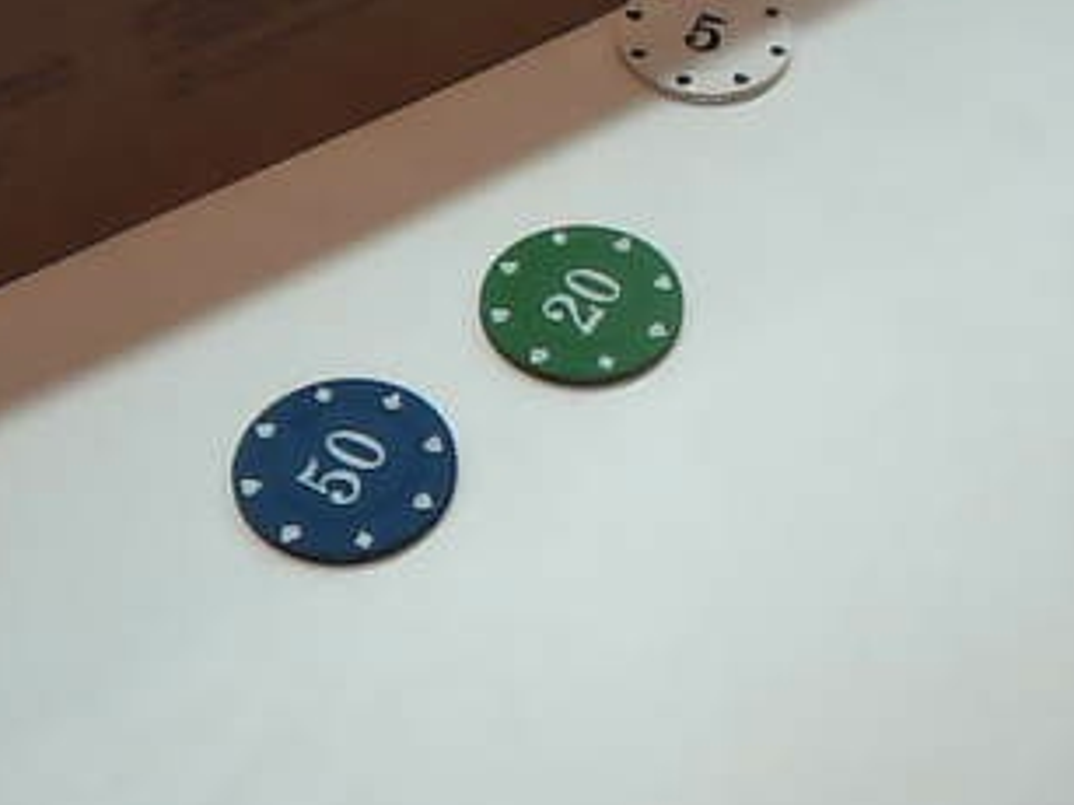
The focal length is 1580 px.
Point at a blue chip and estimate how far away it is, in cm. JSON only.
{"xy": [341, 470], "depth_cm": 27.3}
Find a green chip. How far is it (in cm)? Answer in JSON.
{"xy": [582, 302], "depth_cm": 29.7}
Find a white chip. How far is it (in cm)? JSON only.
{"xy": [704, 33], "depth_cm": 34.1}
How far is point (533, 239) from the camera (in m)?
0.31
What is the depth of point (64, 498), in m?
0.27
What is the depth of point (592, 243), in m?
0.31
